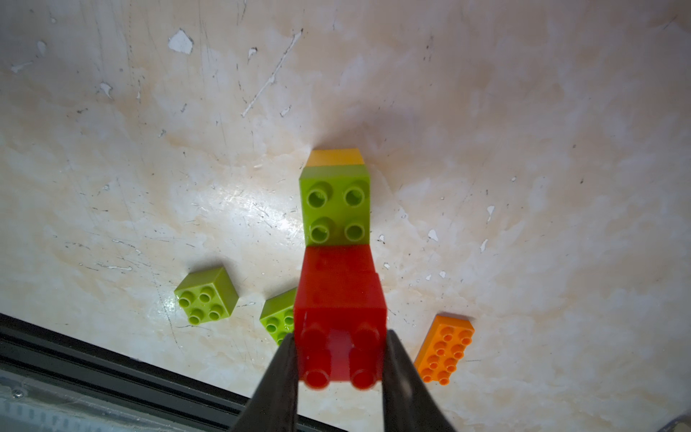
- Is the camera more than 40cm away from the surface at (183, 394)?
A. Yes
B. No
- B.
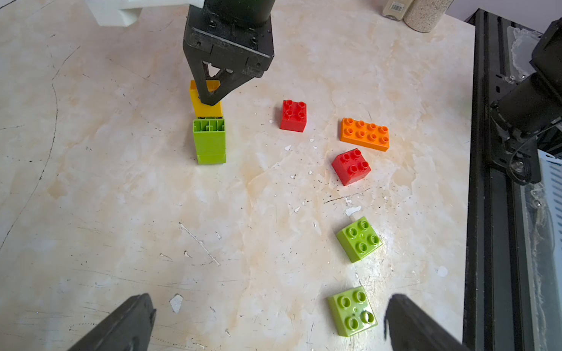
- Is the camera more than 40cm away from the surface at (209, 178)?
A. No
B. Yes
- A.
